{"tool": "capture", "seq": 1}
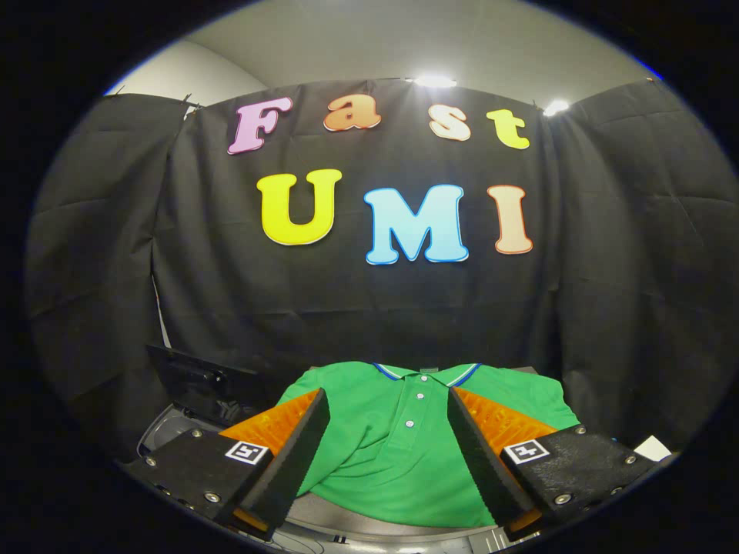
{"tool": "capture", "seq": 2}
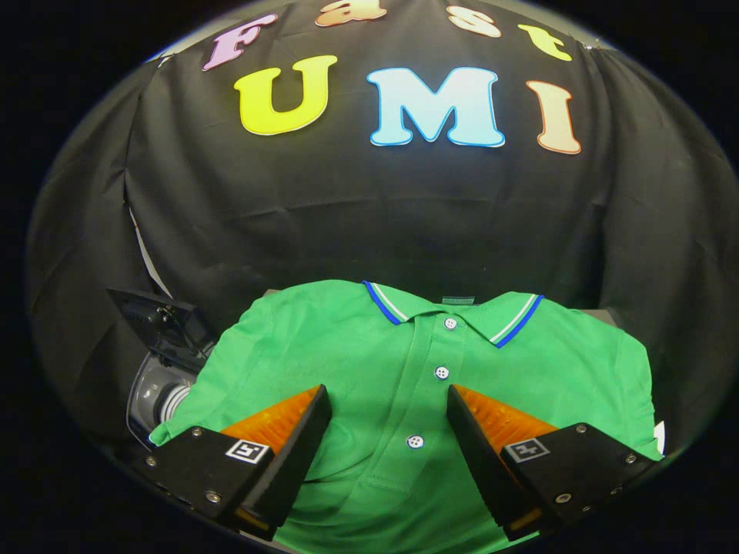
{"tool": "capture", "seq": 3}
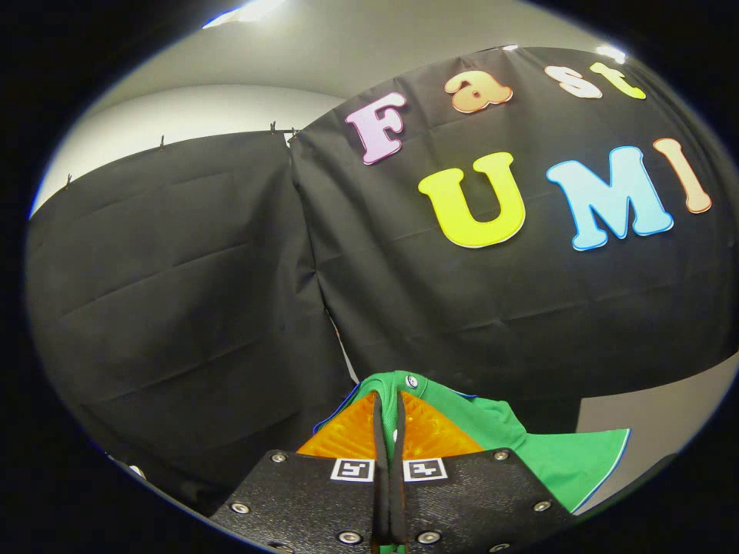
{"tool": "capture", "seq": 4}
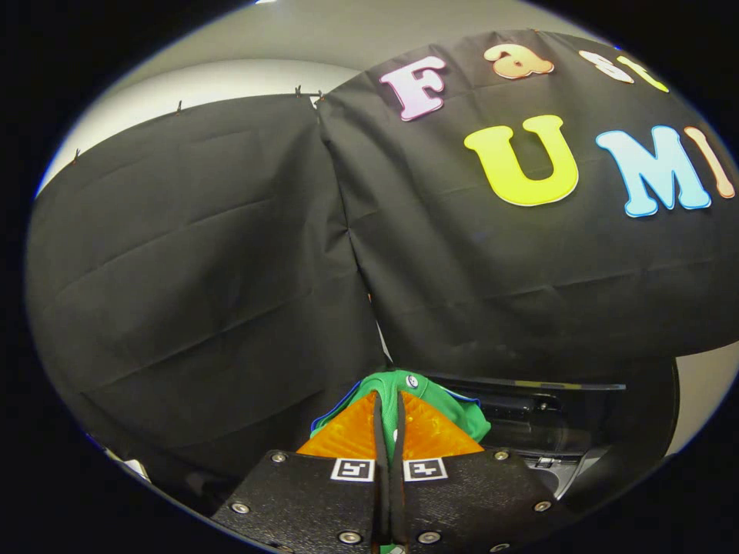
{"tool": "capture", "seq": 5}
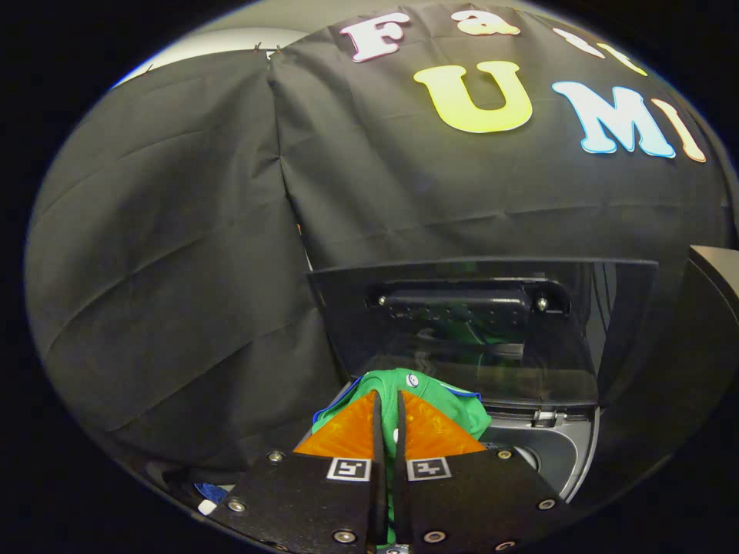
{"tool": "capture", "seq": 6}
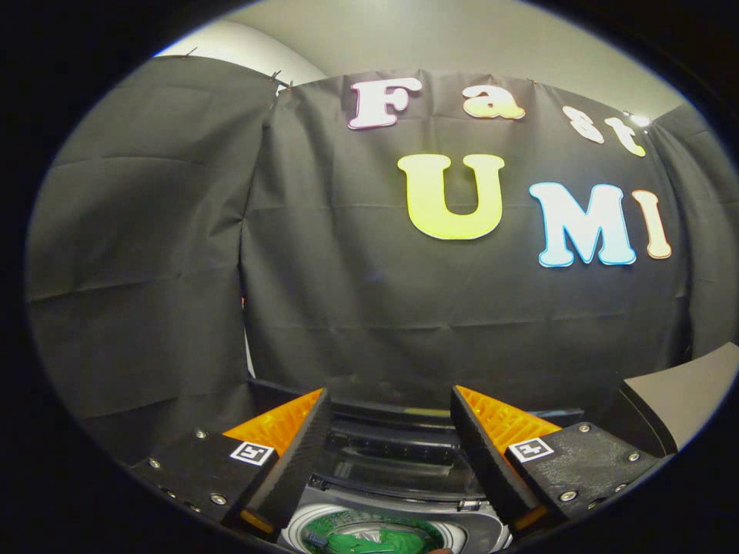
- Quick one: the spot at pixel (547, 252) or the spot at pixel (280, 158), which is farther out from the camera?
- the spot at pixel (280, 158)
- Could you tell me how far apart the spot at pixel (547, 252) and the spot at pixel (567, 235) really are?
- 97 mm
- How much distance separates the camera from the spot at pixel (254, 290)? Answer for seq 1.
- 851 mm
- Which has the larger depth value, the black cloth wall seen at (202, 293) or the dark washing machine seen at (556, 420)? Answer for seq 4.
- the black cloth wall
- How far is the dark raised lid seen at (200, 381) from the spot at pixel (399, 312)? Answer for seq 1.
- 666 mm
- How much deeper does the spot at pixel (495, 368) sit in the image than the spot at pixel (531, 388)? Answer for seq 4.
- 497 mm
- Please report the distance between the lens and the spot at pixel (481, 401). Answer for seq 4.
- 277 mm
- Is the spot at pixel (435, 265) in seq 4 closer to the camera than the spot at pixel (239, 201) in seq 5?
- nope
